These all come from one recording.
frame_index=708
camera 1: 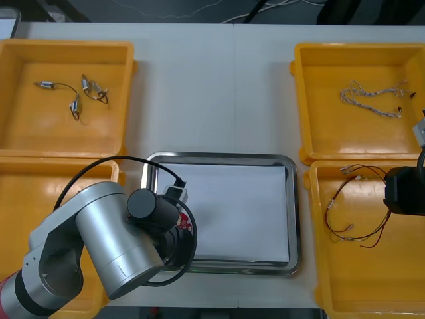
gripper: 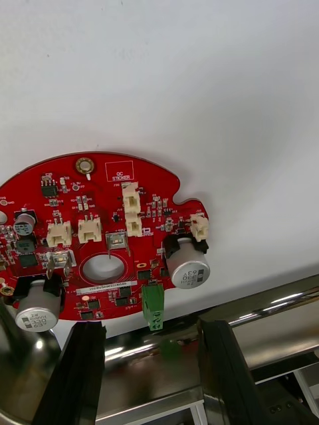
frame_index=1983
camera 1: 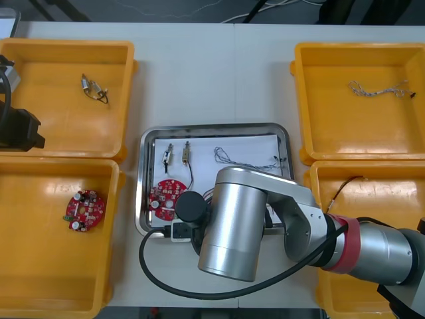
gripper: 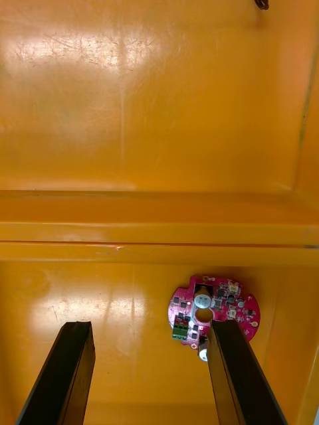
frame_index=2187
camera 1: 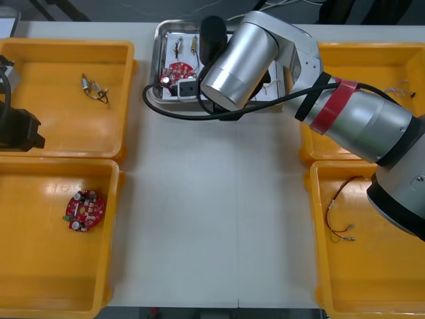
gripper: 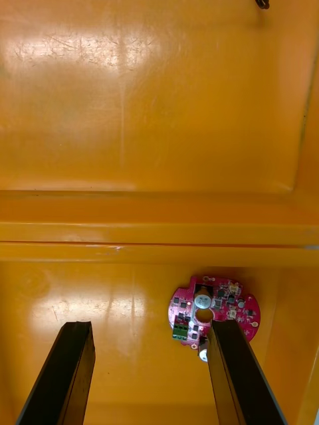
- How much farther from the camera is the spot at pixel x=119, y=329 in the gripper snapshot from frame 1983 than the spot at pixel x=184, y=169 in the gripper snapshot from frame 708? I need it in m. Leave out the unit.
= 0.172
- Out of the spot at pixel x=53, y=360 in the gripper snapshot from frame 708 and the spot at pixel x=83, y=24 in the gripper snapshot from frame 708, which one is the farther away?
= spot at pixel x=53, y=360 in the gripper snapshot from frame 708
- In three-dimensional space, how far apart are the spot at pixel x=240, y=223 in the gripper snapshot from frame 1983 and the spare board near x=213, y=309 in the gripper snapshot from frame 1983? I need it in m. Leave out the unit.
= 0.125
